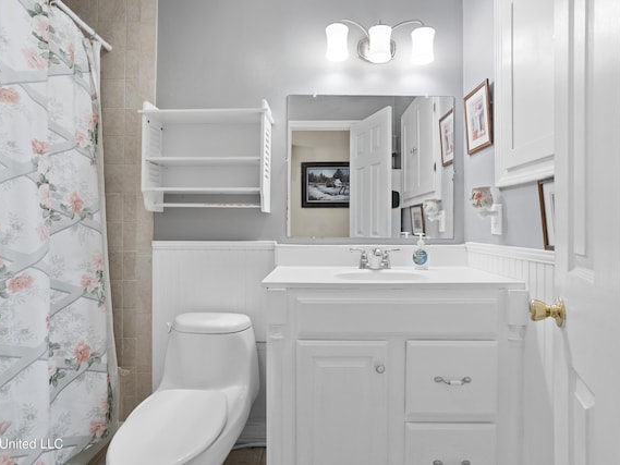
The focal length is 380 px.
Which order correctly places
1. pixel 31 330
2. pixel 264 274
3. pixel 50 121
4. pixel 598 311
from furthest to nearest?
pixel 264 274, pixel 50 121, pixel 31 330, pixel 598 311

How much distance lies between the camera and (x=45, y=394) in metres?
1.27

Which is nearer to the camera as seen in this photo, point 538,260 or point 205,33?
point 538,260

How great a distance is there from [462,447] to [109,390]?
1559mm

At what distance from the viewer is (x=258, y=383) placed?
181 cm

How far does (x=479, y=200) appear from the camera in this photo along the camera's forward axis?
1551 mm

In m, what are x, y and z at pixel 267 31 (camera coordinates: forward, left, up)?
(1.96, 0.22, 1.02)

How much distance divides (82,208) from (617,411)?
1.85 metres

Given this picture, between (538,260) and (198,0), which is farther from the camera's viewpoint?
(198,0)

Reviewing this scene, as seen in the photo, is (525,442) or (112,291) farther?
(112,291)

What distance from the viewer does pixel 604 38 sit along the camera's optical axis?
51 centimetres

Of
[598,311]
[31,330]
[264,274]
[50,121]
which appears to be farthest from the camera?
[264,274]

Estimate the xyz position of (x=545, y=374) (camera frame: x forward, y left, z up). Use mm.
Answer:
(1203, -744, -447)

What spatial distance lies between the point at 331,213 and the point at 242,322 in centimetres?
67

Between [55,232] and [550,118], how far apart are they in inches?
71.2

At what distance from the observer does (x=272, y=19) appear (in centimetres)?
196

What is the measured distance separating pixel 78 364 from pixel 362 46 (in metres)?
1.95

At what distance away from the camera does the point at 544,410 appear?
1.21 metres

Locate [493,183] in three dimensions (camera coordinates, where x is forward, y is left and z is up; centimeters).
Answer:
(158, -76, 20)

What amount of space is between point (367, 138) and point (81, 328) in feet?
5.08

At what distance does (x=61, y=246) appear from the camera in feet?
5.16

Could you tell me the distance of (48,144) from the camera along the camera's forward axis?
54.9 inches

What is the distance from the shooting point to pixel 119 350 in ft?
6.44
